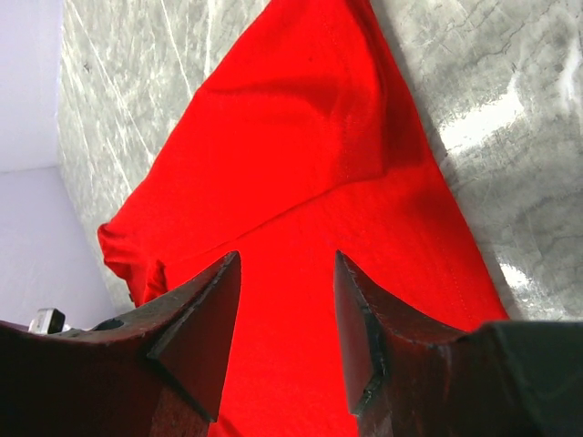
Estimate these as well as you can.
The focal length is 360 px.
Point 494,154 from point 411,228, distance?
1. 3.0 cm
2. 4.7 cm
2
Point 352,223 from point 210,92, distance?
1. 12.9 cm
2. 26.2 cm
1
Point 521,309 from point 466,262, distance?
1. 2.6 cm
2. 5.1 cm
1
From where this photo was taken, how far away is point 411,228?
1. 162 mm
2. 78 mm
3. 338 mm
1
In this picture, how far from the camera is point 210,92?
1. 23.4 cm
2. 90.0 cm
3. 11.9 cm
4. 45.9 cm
1
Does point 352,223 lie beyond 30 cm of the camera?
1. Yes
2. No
2
